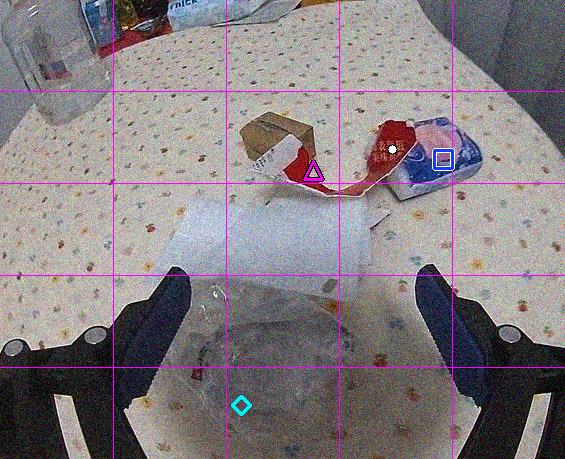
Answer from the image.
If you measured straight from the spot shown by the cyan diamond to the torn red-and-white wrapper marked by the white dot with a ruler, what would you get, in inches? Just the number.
6.2

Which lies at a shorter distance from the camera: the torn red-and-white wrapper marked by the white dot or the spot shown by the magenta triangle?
torn red-and-white wrapper marked by the white dot

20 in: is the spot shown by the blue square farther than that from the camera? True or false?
false

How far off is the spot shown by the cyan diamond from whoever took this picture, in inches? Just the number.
5.0

